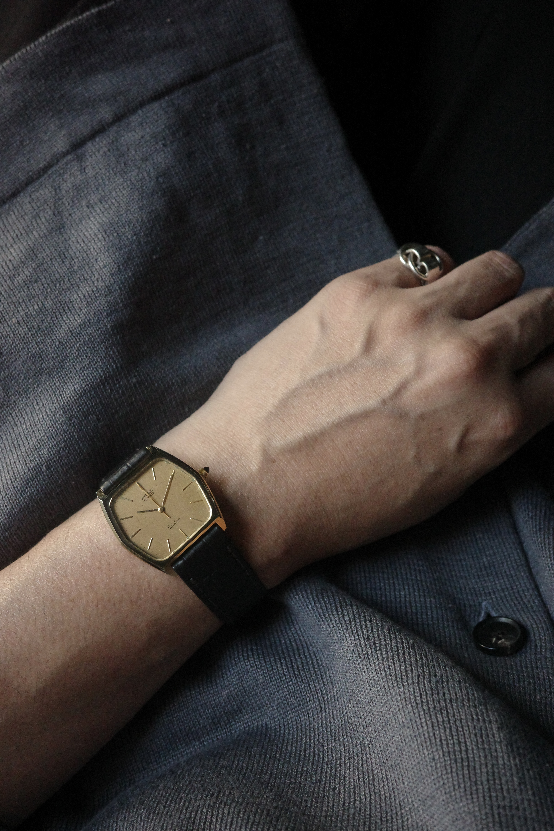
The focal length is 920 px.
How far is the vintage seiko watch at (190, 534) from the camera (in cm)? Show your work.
Endpoints: (128, 457), (250, 609)
Real size ~ 6.3 cm
Size in the image = sqrt((250 - 128)**2 + (609 - 457)**2) = 195 px
Distance = focal length * real size / size in the image = 920 * 6.3 / 195 = 29.7 cm
